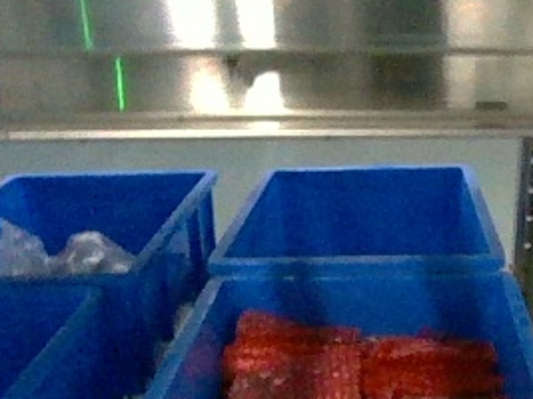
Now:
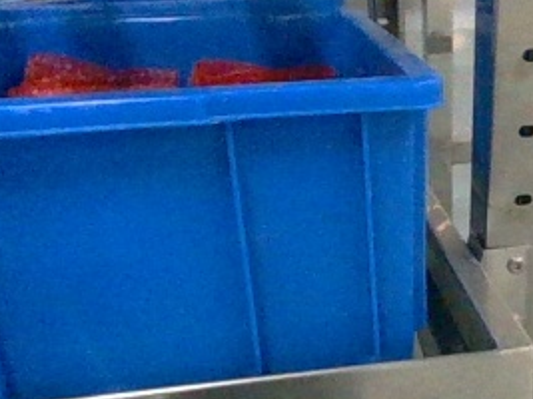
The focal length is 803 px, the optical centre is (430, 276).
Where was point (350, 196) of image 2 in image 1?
out of view
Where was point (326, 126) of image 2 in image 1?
out of view
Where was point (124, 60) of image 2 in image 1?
[314, 310]
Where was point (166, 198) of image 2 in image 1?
out of view
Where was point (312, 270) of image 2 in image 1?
out of view
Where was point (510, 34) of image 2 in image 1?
out of view
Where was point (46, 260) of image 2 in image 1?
out of view
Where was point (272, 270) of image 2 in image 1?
out of view
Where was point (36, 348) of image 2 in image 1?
out of view
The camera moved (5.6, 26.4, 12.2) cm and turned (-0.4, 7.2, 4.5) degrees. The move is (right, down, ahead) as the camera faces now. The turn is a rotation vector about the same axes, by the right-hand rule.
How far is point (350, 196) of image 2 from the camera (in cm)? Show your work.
Same point in image 1: out of view, so can't triangulate
Estimated depth: about 41.6 cm
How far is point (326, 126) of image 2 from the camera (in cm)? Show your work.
Same point in image 1: out of view, so can't triangulate
Estimated depth: about 39.7 cm
